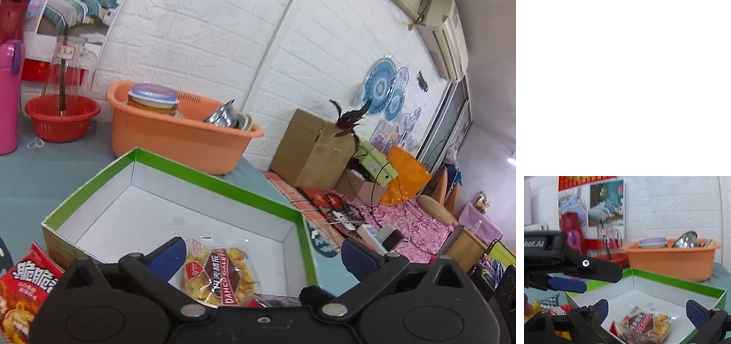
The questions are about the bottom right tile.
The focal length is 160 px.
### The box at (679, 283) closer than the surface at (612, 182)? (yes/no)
yes

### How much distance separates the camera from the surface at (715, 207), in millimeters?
549 millimeters

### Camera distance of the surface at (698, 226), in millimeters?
589 millimeters

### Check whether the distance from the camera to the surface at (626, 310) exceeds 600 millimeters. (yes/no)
no

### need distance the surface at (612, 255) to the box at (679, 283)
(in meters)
0.389 meters

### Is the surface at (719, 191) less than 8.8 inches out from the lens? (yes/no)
no

